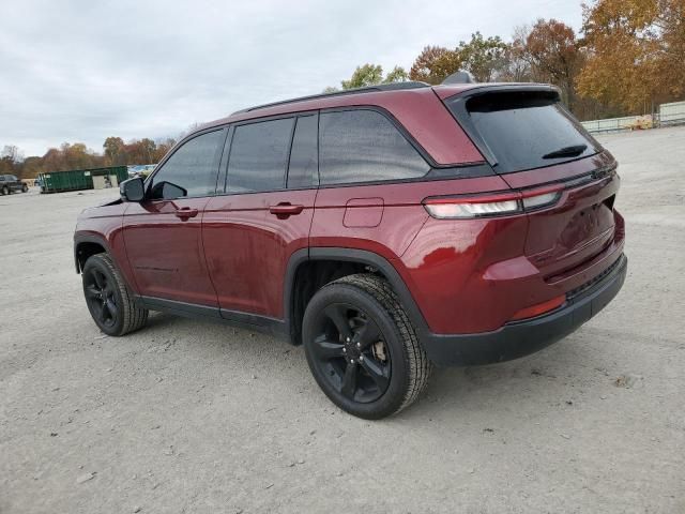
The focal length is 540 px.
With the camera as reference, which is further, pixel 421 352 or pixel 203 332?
pixel 203 332

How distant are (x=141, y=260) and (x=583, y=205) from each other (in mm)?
3315

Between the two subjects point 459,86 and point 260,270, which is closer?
point 459,86

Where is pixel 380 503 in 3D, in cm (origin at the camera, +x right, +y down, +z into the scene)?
(17, 108, 237)

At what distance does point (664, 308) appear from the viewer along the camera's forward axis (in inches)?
166

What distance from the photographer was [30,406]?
363 cm

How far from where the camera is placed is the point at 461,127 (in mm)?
2633

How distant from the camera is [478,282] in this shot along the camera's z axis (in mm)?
2484

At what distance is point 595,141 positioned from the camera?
3285 millimetres

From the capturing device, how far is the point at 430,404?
3174 mm

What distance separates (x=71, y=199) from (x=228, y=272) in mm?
31136

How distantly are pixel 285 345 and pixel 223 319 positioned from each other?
70 cm

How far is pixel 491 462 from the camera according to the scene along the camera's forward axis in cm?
258

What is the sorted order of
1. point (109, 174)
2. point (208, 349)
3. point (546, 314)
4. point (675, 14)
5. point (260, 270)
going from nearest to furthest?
point (546, 314) → point (260, 270) → point (208, 349) → point (675, 14) → point (109, 174)

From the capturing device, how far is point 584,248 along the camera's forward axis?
2.88 metres

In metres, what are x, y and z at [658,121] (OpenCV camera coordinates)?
(24.38, -10.44, 41.81)

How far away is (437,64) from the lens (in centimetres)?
5834

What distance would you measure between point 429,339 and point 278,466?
3.23 feet

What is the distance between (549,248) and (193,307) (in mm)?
2602

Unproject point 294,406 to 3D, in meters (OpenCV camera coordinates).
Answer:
(-0.29, 0.91, 3.31)

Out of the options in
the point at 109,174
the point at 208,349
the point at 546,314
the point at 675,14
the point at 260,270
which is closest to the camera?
the point at 546,314

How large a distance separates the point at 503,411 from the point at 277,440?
1.26m

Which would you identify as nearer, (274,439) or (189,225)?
(274,439)
